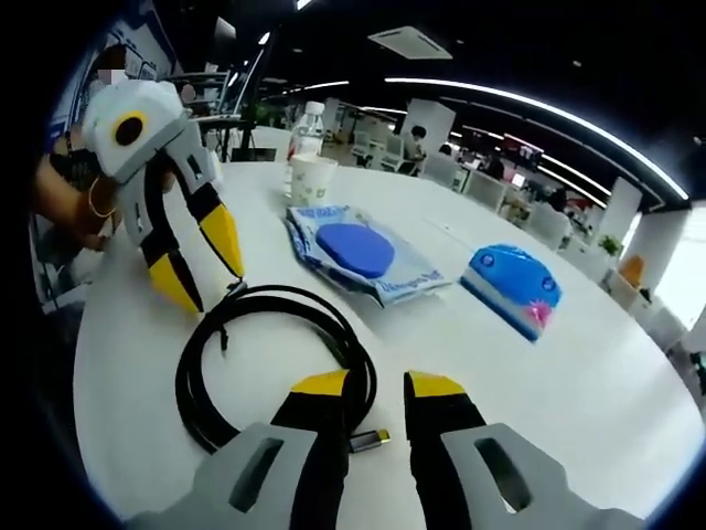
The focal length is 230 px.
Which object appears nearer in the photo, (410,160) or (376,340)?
(376,340)

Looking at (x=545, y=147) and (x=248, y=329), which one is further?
(x=545, y=147)

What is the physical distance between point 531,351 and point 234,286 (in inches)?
12.38

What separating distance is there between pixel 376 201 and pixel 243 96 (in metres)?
0.655

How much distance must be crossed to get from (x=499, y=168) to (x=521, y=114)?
2101mm

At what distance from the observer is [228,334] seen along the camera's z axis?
14.5 cm

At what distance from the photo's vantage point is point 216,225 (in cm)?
13.1

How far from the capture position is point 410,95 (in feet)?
12.933

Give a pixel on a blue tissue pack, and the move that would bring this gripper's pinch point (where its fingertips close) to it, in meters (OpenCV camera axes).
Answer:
(513, 289), offset (0.160, -0.030, 0.126)

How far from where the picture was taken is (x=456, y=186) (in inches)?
111.39

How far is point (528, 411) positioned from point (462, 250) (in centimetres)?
31.3

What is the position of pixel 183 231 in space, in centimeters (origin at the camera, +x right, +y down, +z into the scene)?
(-24.4, -4.9, 22.5)

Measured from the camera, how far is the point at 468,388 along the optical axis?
0.162m

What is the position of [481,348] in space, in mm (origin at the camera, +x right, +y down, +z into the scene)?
(105, 77, 205)

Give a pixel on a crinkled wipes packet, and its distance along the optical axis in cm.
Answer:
(364, 260), 25.2 cm

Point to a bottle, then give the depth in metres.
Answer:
[307, 127], 0.332 metres

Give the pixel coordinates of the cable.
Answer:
[276, 359]

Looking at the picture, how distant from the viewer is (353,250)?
26.4 cm

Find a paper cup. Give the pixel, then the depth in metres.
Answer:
(312,180), 0.320 metres

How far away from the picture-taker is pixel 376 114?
4.367m

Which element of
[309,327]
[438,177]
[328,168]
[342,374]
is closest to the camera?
[342,374]

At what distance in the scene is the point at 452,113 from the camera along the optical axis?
3.827 metres
